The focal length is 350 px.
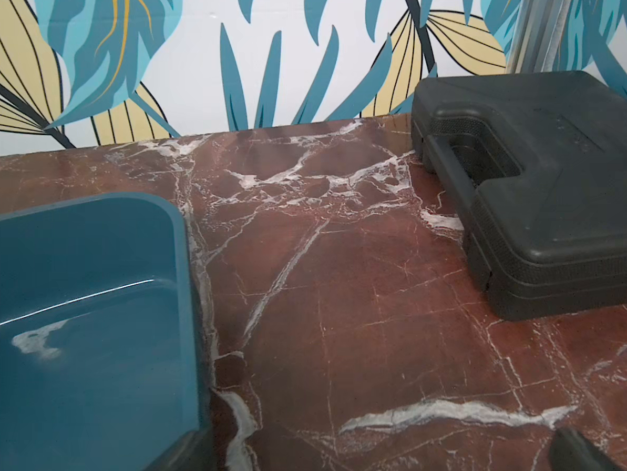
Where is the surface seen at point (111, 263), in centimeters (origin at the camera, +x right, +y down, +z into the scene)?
(-12.7, 1.8, 25.8)

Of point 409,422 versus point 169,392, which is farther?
point 169,392

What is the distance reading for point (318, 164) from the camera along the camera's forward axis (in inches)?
14.35

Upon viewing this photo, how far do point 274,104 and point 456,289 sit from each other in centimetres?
30.5

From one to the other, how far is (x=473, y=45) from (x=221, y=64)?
291mm

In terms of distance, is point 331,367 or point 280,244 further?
point 280,244

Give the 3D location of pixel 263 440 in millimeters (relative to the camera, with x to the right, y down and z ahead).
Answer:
(-25, 100, 191)

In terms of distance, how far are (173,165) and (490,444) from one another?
356 mm

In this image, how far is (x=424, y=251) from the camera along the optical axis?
0.268 metres

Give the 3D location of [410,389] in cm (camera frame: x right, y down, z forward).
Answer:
(5.6, 8.3, 19.6)

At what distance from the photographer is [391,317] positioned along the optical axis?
0.231 meters

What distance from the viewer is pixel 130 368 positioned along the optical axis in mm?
227

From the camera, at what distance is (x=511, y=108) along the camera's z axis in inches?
10.91

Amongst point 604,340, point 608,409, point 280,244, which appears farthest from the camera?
point 280,244

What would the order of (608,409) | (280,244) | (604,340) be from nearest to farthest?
1. (608,409)
2. (604,340)
3. (280,244)

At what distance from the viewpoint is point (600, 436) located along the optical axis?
16.1cm

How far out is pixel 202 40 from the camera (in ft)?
1.295

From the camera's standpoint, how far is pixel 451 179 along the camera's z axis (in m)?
0.259

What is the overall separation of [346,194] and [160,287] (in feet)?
0.532

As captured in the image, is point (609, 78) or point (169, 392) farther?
point (609, 78)

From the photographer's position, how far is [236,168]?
373 millimetres

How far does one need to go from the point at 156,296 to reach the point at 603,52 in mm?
447

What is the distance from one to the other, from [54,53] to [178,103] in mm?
107
